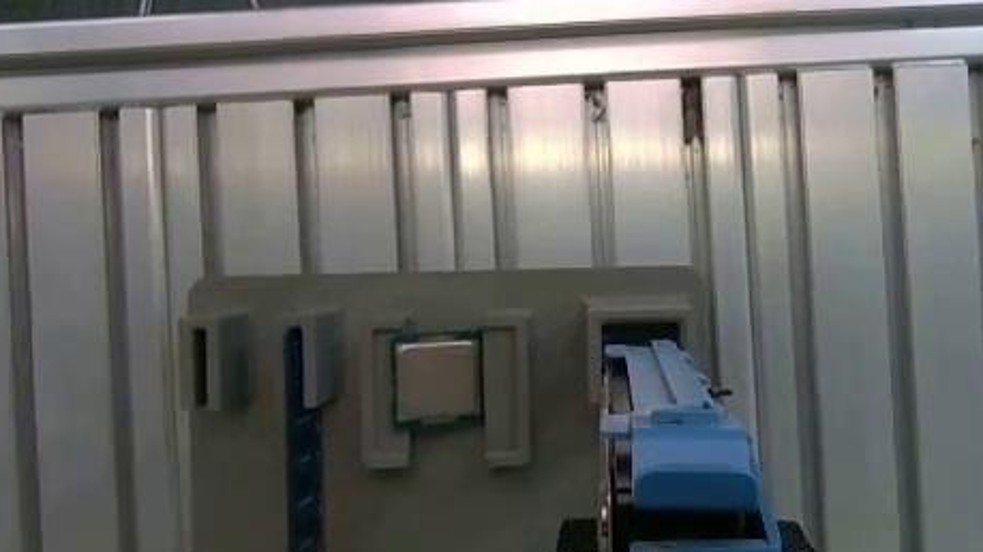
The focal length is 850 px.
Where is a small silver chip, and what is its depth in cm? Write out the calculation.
Pixel: (437, 377)
Edges: (435, 339), (439, 422)
Span in pixels = sqrt((439 - 435)^2 + (422 - 339)^2) = 83 px
Actual span: about 3.2 cm
Depth = focal length * actual span / span in pixels = 850 * 3.2 / 83 = 32.8 cm
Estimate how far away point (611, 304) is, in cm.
32.4
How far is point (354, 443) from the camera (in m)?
0.336
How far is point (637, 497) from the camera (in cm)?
12.1
